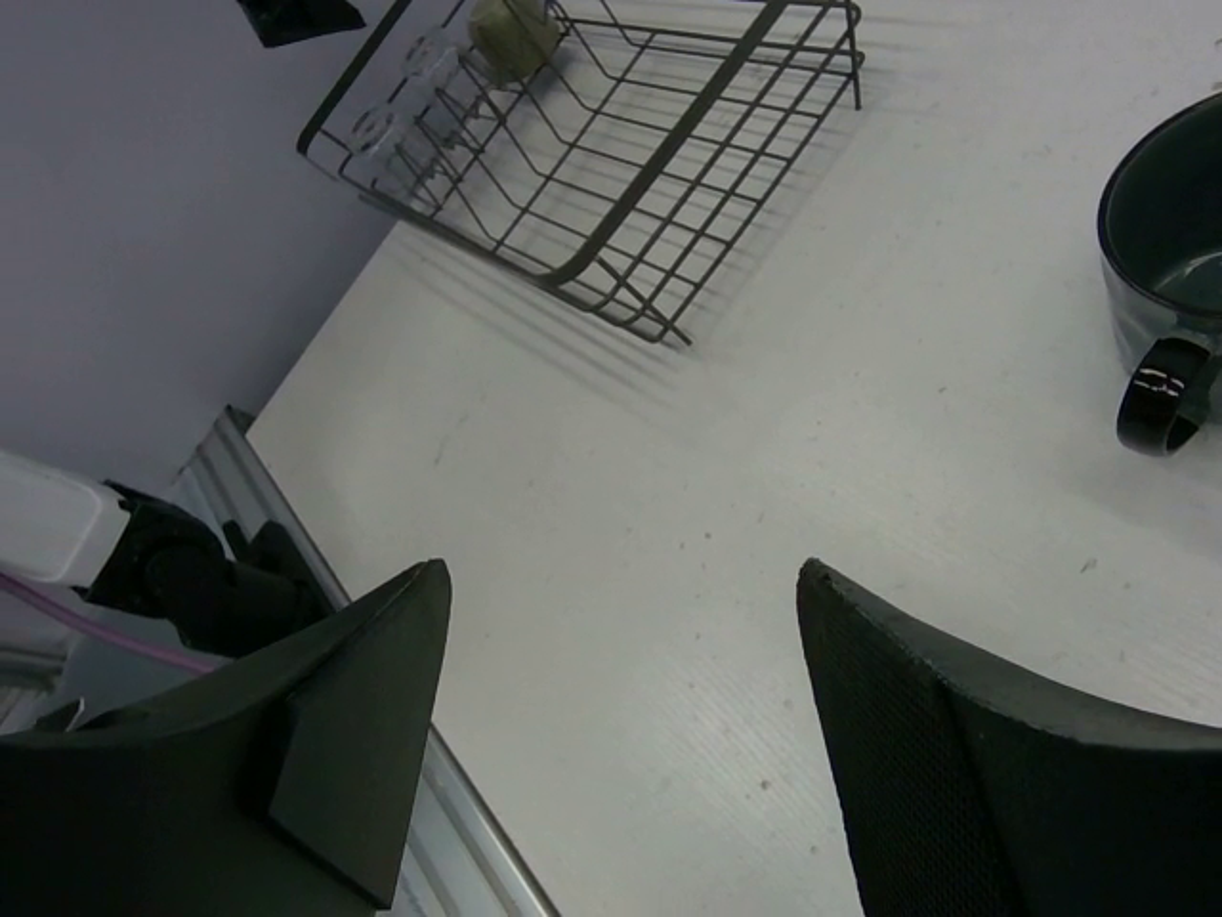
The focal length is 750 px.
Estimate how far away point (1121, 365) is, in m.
0.31
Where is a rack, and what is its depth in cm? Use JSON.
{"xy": [632, 191], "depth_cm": 35.3}
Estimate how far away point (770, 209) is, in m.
0.45
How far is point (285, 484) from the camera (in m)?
0.63
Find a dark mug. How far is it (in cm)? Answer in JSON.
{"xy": [1165, 251], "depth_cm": 28.9}
